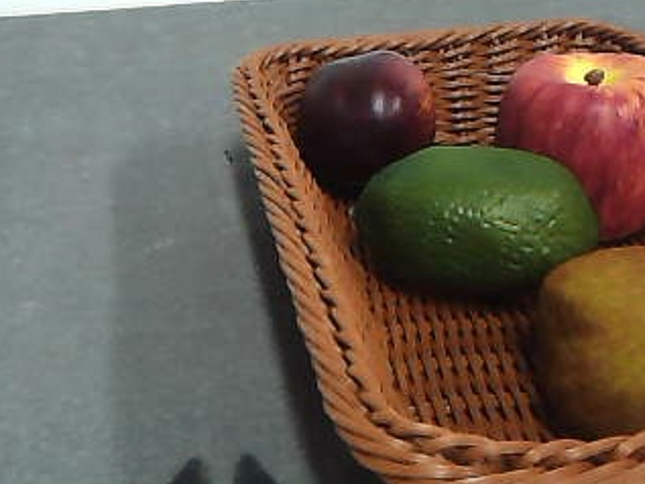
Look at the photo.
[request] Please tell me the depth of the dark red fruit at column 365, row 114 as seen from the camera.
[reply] about 39.1 cm
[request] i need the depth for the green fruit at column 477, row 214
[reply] about 32.3 cm
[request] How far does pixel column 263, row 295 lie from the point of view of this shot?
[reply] about 37.2 cm
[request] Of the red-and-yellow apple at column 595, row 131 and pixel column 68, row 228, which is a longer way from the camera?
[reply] pixel column 68, row 228
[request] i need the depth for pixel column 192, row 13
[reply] about 69.0 cm
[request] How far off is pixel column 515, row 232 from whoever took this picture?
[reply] about 32.2 cm
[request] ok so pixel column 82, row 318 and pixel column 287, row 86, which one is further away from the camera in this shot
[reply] pixel column 287, row 86
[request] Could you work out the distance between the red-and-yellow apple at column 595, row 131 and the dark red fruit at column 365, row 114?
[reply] about 9.1 cm
